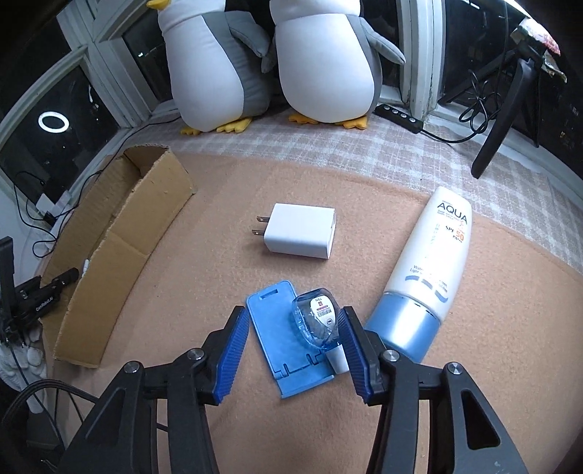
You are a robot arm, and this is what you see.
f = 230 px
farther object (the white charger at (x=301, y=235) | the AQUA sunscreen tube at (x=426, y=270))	white charger
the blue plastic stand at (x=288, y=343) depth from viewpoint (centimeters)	14
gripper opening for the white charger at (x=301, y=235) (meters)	0.05
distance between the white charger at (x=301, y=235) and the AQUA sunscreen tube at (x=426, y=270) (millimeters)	87
